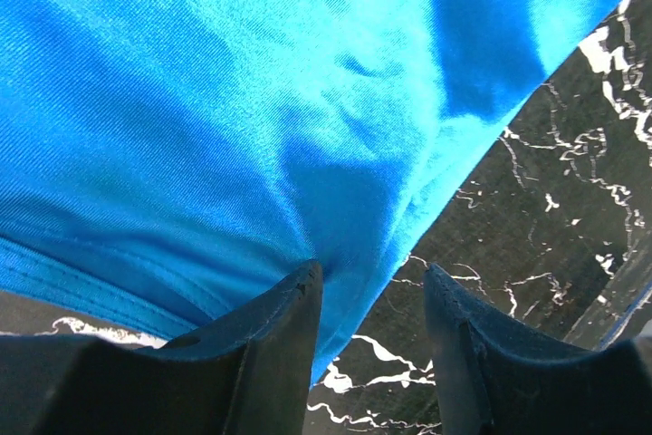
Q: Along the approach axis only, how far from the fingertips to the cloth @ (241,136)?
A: 0.020 metres forward.
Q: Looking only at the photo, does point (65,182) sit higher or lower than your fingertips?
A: Point (65,182) is higher in the photo.
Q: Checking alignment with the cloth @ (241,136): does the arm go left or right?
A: Left, as far as I can tell.
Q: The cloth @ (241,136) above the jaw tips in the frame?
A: Yes.
